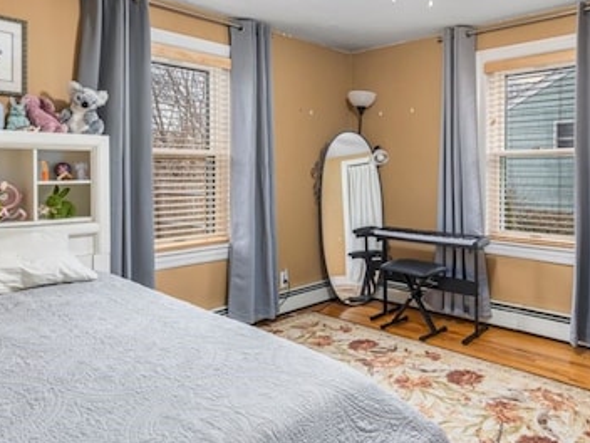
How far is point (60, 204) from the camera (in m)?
2.535
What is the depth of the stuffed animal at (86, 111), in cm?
260.0
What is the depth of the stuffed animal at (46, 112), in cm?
248.0
